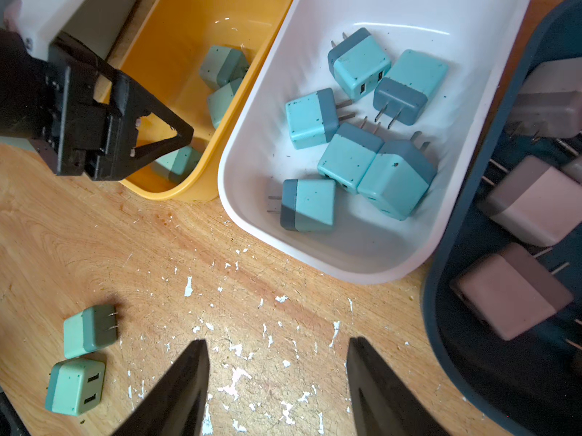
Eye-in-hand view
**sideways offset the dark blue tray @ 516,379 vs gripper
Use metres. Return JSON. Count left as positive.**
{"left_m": -0.160}

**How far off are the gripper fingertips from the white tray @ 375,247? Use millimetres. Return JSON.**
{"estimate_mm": 143}

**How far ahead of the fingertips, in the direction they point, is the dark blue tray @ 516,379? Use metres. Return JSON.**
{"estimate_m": 0.039}

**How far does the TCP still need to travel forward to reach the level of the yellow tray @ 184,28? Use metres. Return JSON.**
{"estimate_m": 0.309}

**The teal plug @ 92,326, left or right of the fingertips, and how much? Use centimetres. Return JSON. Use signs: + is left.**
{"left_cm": 19.3}

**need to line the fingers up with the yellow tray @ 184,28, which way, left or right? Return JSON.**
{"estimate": "left"}

